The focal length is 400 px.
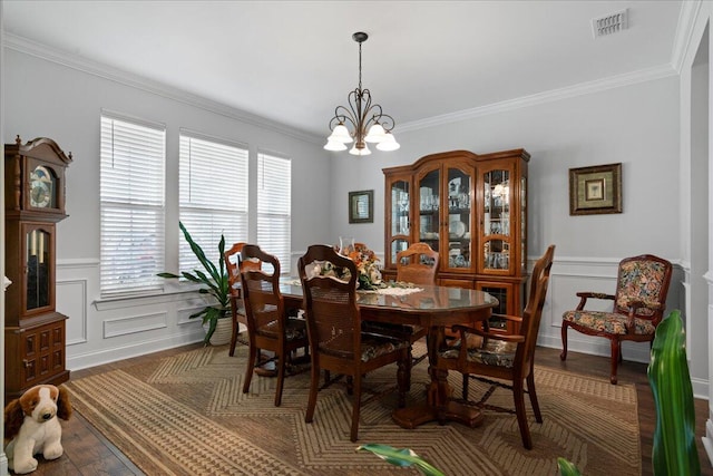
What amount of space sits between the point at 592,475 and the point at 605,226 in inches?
103

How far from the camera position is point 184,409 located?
263 centimetres

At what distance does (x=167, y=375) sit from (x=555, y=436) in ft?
9.34

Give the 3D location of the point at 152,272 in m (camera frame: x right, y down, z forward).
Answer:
(-1.99, 0.34, 3.92)

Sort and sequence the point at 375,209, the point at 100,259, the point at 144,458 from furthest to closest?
the point at 375,209, the point at 100,259, the point at 144,458

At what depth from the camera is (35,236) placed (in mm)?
2773

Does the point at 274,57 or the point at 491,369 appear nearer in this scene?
the point at 491,369

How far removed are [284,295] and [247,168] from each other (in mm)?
2588

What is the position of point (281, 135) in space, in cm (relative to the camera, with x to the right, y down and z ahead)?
(-98, -133, 523)

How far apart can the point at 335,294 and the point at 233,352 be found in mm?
2076

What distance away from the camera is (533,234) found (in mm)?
4230

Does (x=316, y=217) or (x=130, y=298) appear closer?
(x=130, y=298)

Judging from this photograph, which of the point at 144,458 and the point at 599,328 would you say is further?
the point at 599,328

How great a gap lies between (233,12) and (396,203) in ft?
8.85

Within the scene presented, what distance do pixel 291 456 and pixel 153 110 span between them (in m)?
3.41

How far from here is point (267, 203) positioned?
5.09 metres

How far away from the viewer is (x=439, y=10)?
2.62 meters

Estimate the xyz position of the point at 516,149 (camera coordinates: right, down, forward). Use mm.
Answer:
(1589, -875, 3998)

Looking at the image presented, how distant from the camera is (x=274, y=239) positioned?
518 centimetres

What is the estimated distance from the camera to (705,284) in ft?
9.14

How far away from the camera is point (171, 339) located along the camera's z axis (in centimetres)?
408

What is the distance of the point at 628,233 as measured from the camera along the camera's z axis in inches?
146

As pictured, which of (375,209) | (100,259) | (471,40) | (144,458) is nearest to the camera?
(144,458)
